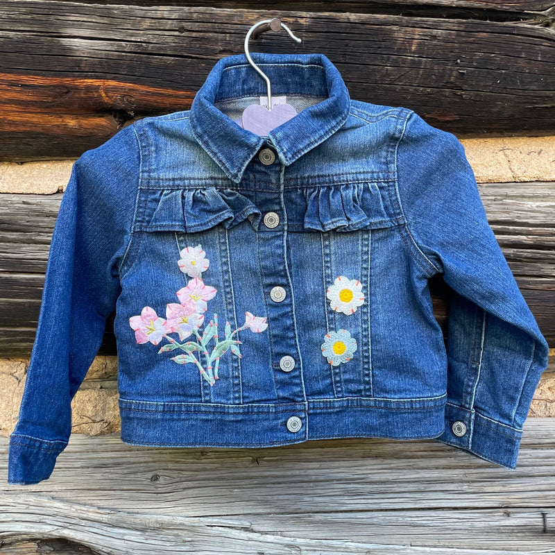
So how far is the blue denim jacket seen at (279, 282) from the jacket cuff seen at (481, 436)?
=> about 230 millimetres
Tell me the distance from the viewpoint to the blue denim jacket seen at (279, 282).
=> about 723 millimetres
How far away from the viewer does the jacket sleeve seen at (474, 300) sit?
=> about 717 millimetres
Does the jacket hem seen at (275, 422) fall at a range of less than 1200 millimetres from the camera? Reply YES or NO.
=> YES
